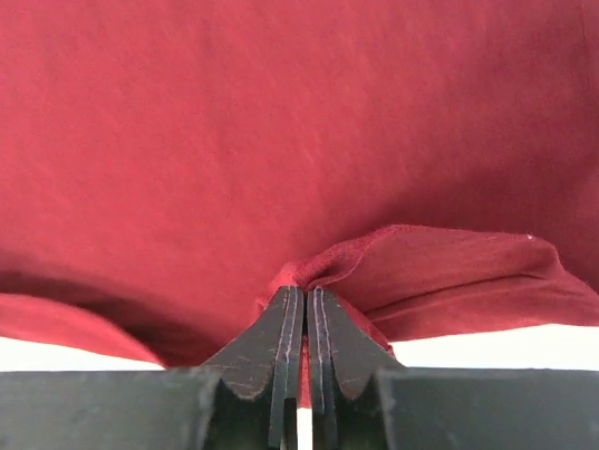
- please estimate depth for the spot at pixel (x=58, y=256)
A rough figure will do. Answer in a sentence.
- The depth of the spot at pixel (x=58, y=256) is 37 cm.
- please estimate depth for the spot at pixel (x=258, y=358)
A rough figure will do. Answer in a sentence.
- The depth of the spot at pixel (x=258, y=358) is 8 cm.
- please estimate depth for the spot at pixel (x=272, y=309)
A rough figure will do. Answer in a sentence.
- The depth of the spot at pixel (x=272, y=309) is 11 cm.
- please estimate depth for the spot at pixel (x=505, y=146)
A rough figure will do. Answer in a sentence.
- The depth of the spot at pixel (x=505, y=146) is 23 cm.
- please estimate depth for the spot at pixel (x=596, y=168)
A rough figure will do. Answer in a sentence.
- The depth of the spot at pixel (x=596, y=168) is 22 cm.
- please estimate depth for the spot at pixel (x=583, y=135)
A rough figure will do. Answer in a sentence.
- The depth of the spot at pixel (x=583, y=135) is 21 cm.
